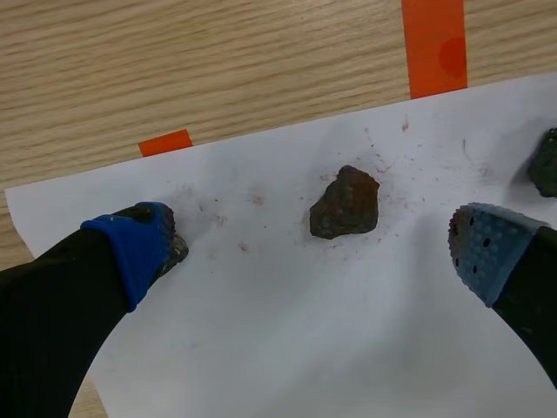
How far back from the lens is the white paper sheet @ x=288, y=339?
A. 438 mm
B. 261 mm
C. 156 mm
C
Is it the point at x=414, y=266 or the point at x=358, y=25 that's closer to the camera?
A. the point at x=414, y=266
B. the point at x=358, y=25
B
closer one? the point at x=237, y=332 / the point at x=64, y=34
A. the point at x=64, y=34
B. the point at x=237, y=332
A
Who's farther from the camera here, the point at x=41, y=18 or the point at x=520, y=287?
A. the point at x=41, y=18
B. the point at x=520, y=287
A
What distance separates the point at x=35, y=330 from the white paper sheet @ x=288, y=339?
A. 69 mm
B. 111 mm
B
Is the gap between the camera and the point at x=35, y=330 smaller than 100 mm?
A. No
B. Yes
B
